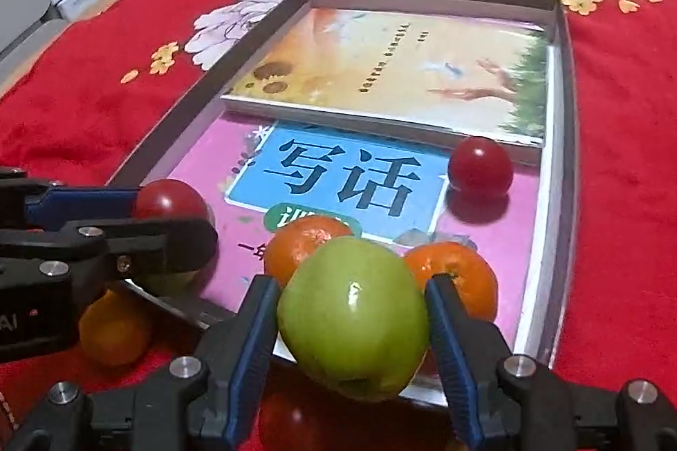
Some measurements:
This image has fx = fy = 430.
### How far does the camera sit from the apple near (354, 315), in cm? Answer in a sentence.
The apple near (354, 315) sits 9.9 cm from the camera.

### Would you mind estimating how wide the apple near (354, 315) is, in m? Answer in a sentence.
A grasp on the apple near (354, 315) requires a jaw opening of about 0.042 m.

